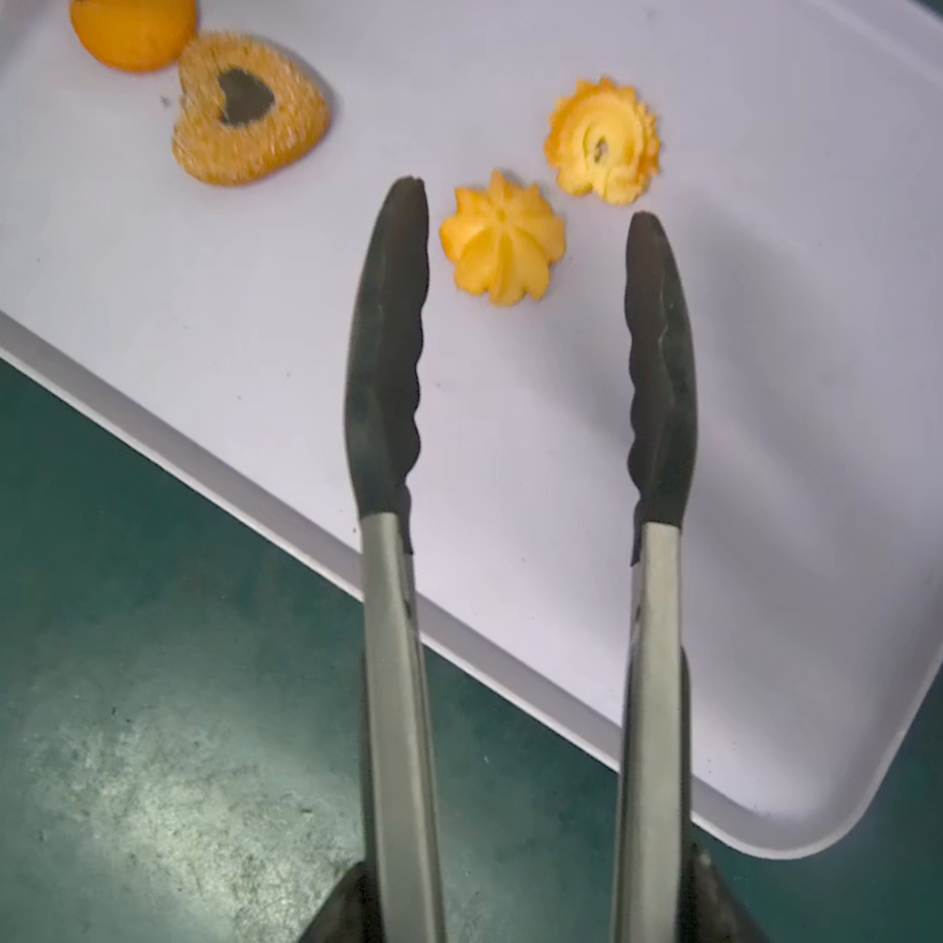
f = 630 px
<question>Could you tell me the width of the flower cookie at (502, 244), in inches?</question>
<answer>1.5 in</answer>
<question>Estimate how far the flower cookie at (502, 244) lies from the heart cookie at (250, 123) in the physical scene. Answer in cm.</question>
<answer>10.3 cm</answer>
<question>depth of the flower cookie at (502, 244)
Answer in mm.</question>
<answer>221 mm</answer>
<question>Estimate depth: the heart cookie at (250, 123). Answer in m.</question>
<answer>0.228 m</answer>
